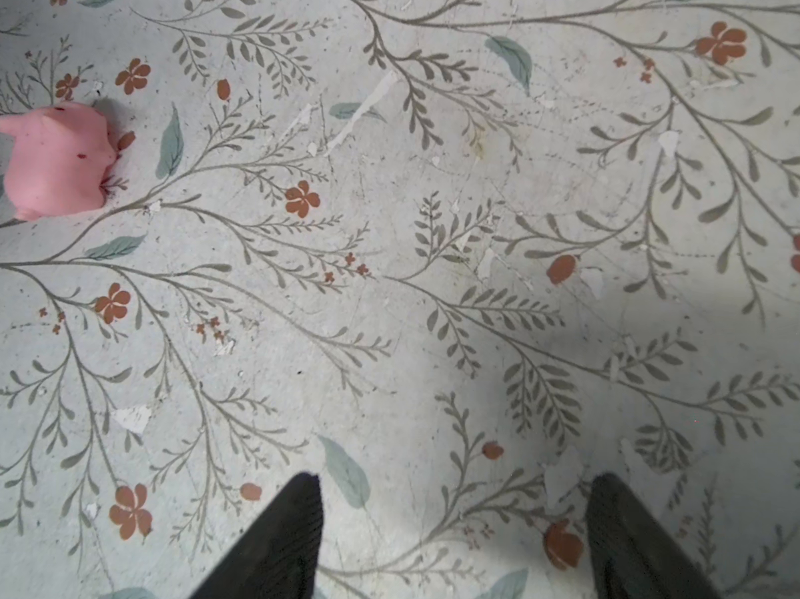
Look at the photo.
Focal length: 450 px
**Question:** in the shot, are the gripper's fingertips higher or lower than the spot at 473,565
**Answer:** Higher.

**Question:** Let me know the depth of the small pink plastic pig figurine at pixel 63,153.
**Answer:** 6.9 in.

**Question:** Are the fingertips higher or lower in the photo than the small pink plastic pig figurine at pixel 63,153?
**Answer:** Lower.

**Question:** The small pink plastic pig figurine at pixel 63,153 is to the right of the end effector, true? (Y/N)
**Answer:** N.

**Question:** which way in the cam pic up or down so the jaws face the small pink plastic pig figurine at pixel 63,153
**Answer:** Up.

